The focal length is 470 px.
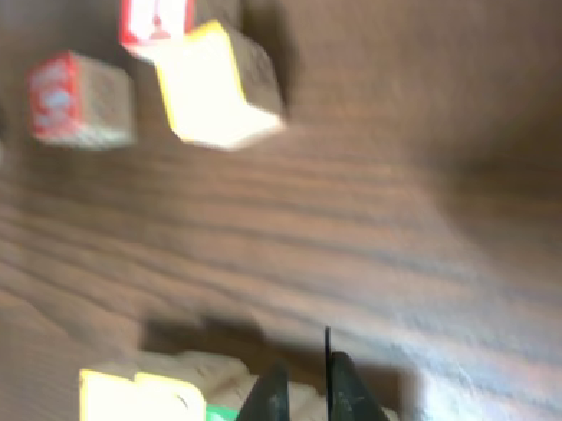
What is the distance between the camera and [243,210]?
7.35 inches

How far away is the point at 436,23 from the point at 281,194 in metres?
0.079

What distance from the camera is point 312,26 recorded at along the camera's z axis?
0.173 meters

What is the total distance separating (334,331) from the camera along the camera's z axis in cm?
16.8

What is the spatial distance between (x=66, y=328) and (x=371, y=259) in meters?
0.165

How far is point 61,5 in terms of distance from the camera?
0.241 m

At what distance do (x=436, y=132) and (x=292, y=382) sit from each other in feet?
0.344

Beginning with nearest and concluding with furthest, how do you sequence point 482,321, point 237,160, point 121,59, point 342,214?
point 482,321, point 342,214, point 237,160, point 121,59

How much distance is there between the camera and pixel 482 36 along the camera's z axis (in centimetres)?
14.5

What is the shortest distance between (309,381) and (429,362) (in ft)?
0.149

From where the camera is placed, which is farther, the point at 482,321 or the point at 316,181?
the point at 316,181

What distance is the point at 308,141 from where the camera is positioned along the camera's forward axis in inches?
6.83

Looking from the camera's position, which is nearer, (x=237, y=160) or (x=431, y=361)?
(x=431, y=361)

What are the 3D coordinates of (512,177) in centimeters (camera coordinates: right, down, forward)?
(7.1, -1.0, 14.1)

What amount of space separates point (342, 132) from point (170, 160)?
8.0 cm

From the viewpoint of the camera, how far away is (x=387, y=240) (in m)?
0.159

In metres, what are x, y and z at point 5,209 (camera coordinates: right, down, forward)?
(-0.153, -0.001, 0.261)

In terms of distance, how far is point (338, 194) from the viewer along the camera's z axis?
167 mm

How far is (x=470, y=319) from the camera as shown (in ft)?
0.478

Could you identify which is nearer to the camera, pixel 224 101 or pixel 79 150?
pixel 224 101

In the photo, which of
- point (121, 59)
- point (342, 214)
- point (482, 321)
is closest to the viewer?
point (482, 321)

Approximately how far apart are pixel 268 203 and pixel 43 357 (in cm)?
15.8

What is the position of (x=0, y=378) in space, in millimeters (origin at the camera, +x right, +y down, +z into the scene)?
(-158, 95, 263)
